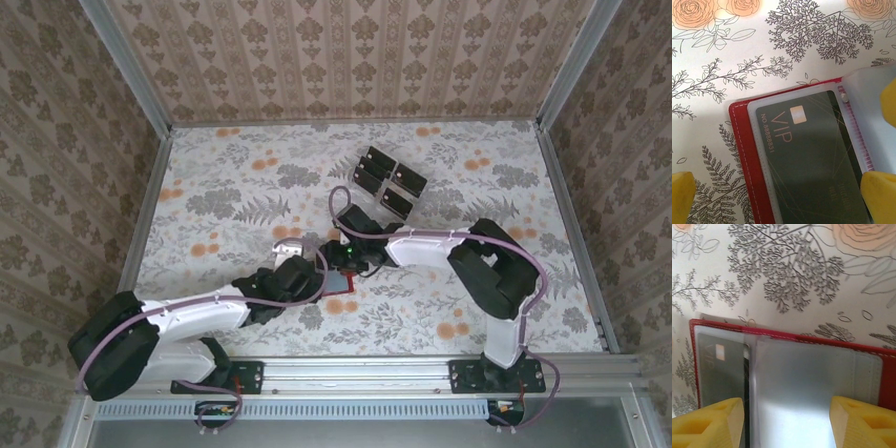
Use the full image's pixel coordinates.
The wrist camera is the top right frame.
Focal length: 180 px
Prompt: Using depth, how far is the black credit card at pixel (817, 154) from the card holder at pixel (740, 140)?
Response: About 5.0 centimeters.

Prompt: Please report the distance between the lens and pixel (730, 60).
Response: About 13.6 centimeters.

Prompt: Taking depth into account, what's the distance between pixel (784, 169) and pixel (893, 18)?
Response: About 14.9 centimeters.

Prompt: how far pixel (674, 140) from pixel (751, 43)
Response: About 9.0 centimeters.

Prompt: Checking: how far is pixel (732, 152) from pixel (839, 65)?
Response: About 10.0 centimeters.

Prompt: If I'm looking through this camera, how far away is the black credit card at pixel (817, 154)?
Response: About 11.3 centimeters.

Prompt: With the card holder at pixel (740, 140) as zero, what's the depth of pixel (839, 65)?
Response: About 2.1 centimeters.

Prompt: Given pixel (784, 169) and pixel (893, 18), return the one closer to the camera.
Response: Pixel (784, 169).

